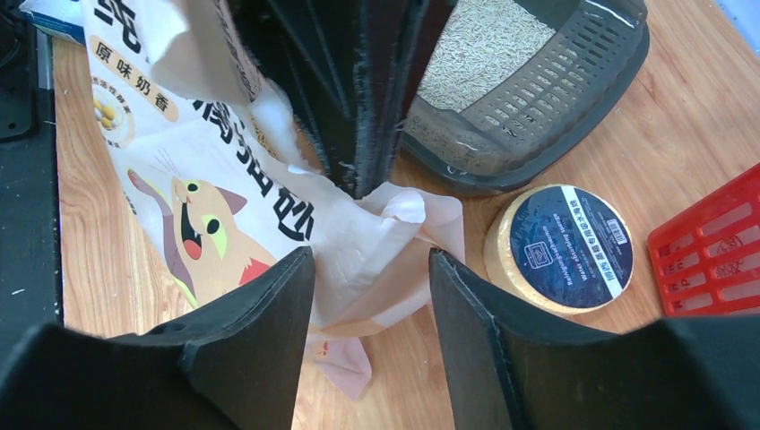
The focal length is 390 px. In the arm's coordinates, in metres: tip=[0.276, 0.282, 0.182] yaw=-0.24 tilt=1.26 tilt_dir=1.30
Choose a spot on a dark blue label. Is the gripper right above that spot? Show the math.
Dark blue label: at (568, 235)
Spot straight below the gripper: (360, 259)
Error right in the picture ≈ 0.162 m
Error up in the picture ≈ 0.054 m
Picture right, in the arm's axes = (cos(yaw), sin(yaw)) = (cos(-0.24), sin(-0.24)) = (0.971, -0.238)
Picture up, in the arm's axes = (-sin(yaw), cos(yaw)) = (0.238, 0.971)
Move = error right · picture right + error up · picture up = 0.162 · (0.971, -0.238) + 0.054 · (0.238, 0.971) = (0.170, 0.014) m
Goal = tip + move = (0.276, 0.282) + (0.170, 0.014) = (0.446, 0.296) m
Distance to move = √(0.170² + 0.014²) = 0.171 m
Lined up (within 0.02 m)? 0.171 ≥ 0.02, so no
